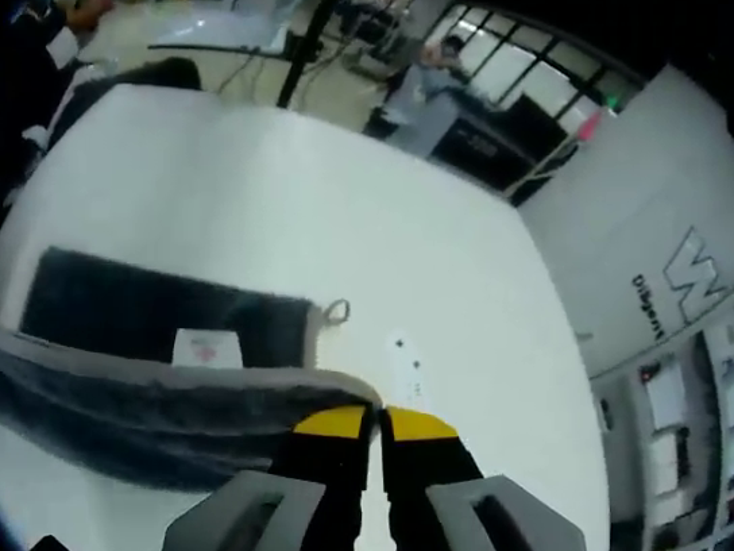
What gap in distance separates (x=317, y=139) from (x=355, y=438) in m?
0.524

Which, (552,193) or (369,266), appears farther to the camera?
(552,193)

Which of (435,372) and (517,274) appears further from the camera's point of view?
(517,274)

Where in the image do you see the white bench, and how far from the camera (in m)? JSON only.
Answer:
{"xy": [324, 250], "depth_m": 0.358}

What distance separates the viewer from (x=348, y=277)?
35.4cm

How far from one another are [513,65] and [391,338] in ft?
15.875

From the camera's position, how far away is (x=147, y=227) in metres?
0.249

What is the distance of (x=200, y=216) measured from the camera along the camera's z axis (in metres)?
0.293

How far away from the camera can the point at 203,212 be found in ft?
0.976

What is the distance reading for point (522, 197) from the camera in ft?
7.606

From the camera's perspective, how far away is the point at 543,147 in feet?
8.386

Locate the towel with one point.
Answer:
(120, 399)

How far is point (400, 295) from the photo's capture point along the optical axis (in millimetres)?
381

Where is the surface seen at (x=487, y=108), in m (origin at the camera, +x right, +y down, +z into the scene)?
(1.102, -1.531, 2.135)

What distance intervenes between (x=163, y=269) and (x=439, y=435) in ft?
0.939

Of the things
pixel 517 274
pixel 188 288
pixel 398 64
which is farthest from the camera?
pixel 398 64

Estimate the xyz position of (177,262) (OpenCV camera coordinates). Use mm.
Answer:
(-197, -14, 251)

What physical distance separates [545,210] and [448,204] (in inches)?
84.07

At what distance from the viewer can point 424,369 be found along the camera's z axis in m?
0.333
